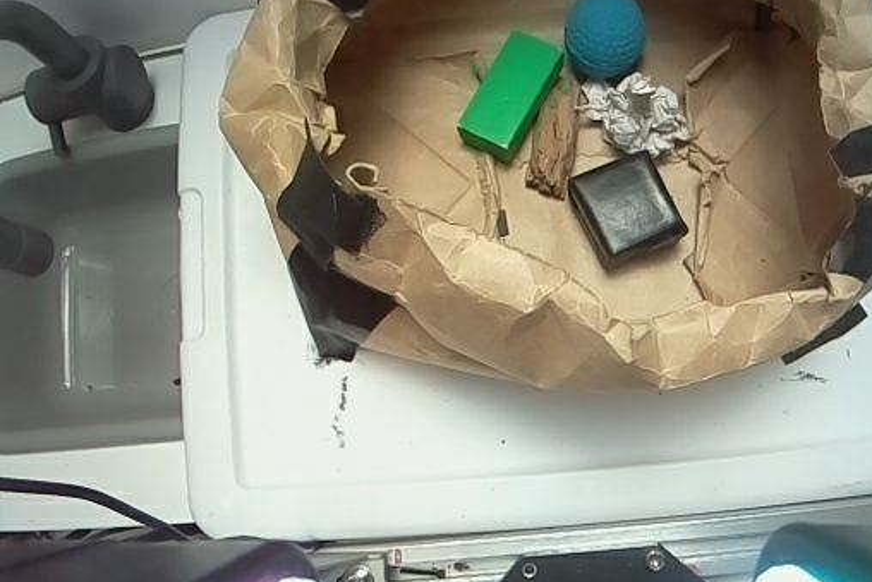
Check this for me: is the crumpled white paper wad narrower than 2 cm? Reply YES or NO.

NO

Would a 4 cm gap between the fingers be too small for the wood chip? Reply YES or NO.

NO

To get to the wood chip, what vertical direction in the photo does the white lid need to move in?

up

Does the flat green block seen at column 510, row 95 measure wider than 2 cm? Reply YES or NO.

YES

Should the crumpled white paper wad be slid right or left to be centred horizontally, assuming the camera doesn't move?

left

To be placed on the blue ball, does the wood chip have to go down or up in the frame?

up

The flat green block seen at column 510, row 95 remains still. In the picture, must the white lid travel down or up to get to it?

up

